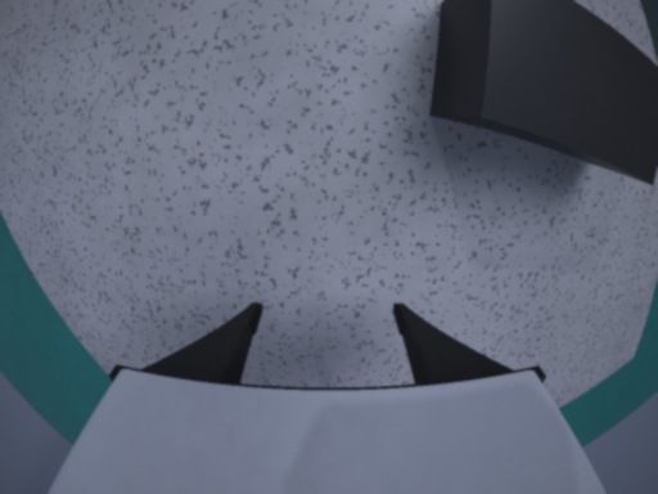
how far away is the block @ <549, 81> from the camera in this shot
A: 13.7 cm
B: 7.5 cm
B: 7.5 cm
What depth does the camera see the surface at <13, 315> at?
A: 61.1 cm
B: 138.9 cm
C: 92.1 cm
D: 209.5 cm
B: 138.9 cm
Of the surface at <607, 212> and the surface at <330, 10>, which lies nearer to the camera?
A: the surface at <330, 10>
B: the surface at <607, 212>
A: the surface at <330, 10>
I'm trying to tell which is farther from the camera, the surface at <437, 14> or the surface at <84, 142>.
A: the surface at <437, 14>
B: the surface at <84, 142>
B: the surface at <84, 142>
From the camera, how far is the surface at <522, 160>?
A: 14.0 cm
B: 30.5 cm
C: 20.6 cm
A: 14.0 cm
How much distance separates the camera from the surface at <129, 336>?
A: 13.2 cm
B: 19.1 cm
B: 19.1 cm
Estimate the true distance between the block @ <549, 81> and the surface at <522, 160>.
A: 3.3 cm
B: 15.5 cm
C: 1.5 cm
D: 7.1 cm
D: 7.1 cm
